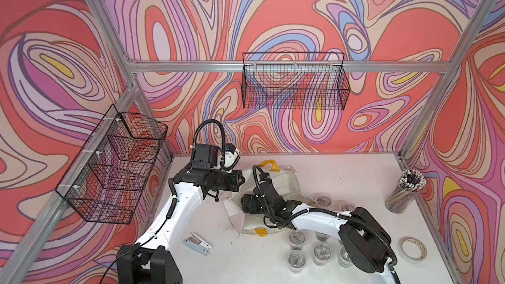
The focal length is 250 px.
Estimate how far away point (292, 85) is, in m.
0.992
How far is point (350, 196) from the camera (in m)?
1.067
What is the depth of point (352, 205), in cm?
96.9
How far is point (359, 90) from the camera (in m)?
1.015
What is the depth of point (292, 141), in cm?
121.3
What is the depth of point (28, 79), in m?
0.556
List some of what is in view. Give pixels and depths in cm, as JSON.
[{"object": "silver stapler", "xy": [196, 243], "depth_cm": 90.5}, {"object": "pencil holder with pencils", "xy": [410, 181], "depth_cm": 92.4}]
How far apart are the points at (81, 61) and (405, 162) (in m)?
1.362
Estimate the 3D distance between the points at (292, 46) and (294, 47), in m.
0.010
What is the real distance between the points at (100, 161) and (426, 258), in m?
1.122
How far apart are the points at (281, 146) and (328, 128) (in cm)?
24.3
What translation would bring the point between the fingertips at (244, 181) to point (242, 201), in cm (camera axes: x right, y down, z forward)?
-0.8, 6.9, 1.1
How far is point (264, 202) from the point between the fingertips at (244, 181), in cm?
14.8
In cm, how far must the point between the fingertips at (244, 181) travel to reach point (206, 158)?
22.3
